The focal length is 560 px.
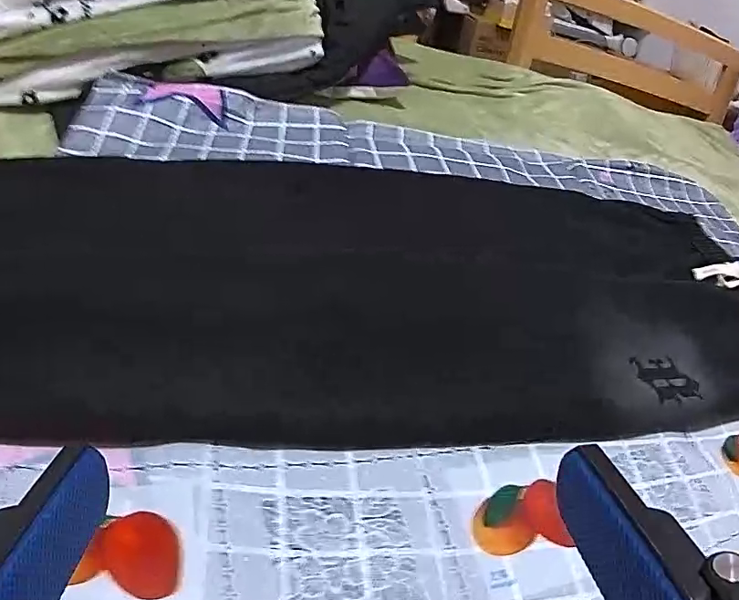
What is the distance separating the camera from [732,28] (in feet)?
4.722

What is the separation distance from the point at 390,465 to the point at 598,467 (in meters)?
0.242

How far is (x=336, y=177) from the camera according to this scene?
1.831 feet

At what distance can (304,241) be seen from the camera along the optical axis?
474mm

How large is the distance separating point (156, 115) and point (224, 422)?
449 millimetres

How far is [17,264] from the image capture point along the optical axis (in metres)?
0.374

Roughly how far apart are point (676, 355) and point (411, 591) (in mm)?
331

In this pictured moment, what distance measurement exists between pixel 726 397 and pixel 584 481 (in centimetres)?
42.7

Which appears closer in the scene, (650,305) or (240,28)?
(650,305)

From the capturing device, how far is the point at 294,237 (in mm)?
473

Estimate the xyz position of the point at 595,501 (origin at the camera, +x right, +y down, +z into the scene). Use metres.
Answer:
(0.044, 0.039, 0.097)

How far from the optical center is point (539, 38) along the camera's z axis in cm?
114.6

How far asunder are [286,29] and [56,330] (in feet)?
1.703

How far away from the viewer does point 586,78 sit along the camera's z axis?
1.219 m

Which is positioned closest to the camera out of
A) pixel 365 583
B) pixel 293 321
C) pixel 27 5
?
pixel 365 583

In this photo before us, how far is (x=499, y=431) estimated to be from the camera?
364mm

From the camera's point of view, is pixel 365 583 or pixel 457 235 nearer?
pixel 365 583

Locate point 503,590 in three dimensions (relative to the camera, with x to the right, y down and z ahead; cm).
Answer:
(7.6, 16.0, 27.6)

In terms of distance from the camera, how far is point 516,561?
0.293m

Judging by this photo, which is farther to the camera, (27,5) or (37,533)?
(27,5)

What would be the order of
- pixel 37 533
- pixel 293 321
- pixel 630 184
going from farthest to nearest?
pixel 630 184 → pixel 293 321 → pixel 37 533

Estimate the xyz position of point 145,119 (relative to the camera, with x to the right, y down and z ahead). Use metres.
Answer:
(-0.265, -0.216, 0.609)

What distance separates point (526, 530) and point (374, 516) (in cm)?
9.5
